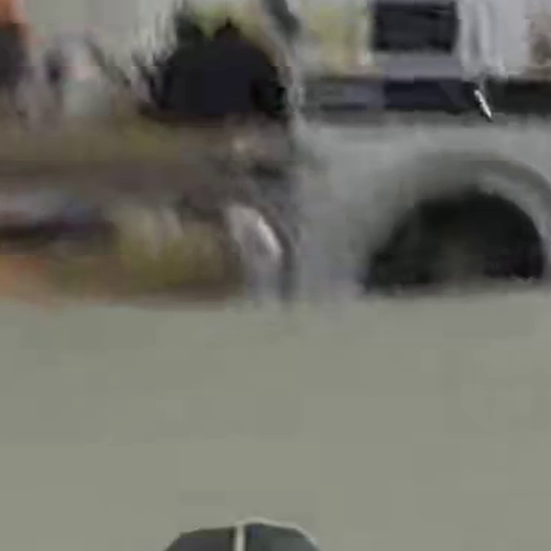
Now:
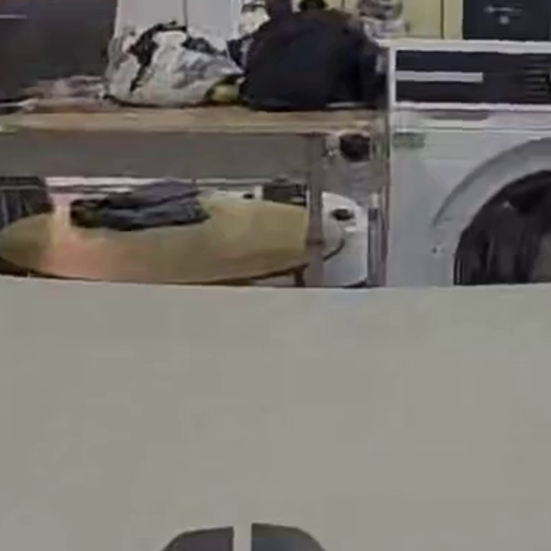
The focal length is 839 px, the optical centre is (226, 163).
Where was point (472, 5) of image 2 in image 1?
[379, 24]
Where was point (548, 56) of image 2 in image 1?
[454, 76]
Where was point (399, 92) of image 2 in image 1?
[308, 111]
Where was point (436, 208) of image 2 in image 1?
[345, 226]
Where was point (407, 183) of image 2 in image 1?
[316, 202]
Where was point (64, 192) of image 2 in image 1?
out of view
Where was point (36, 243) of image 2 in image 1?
out of view
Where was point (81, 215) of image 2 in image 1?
out of view
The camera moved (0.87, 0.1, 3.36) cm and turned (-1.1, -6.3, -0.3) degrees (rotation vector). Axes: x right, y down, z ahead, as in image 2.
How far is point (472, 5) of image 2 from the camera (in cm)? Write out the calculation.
Match in image 1: (379, 24)
Lens distortion: too large to triangulate
Estimated depth: about 727.4 cm
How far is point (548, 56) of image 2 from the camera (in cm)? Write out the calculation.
Match in image 1: (454, 76)
Lens distortion: too large to triangulate
Estimated depth: about 128.2 cm
